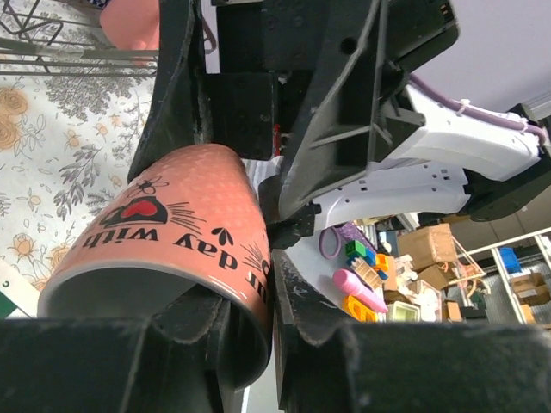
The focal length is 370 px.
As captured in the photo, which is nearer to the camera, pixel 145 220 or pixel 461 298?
pixel 145 220

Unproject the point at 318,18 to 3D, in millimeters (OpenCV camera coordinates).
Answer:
(20, -90, 177)

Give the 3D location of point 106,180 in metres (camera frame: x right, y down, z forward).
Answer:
(-0.194, -0.030, 0.417)

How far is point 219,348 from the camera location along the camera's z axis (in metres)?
0.067

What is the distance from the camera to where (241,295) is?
97 mm

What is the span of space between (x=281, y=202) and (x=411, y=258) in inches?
123.32

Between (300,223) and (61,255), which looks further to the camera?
(300,223)

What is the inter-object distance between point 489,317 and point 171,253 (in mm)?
4222

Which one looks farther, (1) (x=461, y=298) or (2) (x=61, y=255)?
(1) (x=461, y=298)

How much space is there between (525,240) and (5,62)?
168.12 inches

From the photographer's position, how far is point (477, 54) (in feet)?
2.126

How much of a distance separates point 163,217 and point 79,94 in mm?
410

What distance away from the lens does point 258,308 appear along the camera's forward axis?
0.101 m

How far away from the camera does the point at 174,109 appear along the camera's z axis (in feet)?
0.580

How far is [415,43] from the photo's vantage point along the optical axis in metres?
0.242

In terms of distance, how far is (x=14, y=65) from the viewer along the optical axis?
1.240ft

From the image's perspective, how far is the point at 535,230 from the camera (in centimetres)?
361.8

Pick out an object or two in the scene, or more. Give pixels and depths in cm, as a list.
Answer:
- mug (178, 215): 10.7 cm
